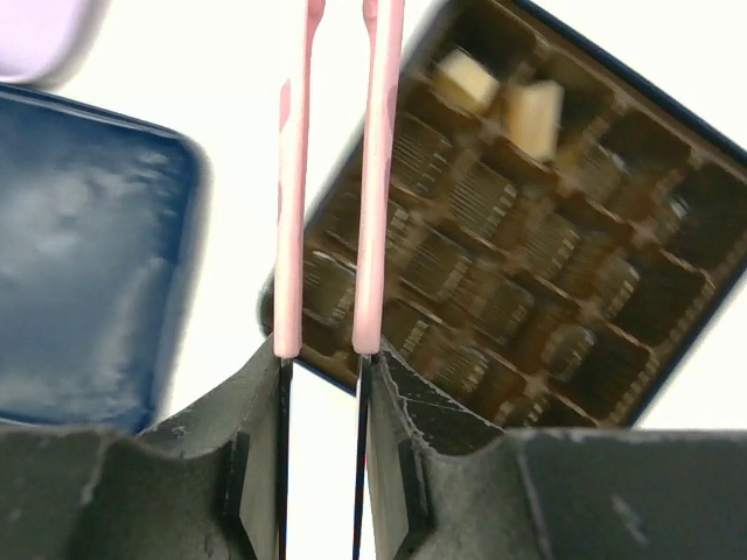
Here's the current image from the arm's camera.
### Looking down the gripper's axis, how far ahead of the tips is the tray @ (569, 257)?
0.100 m

### can u tell if the tray @ (569, 257) is left or right of gripper
right

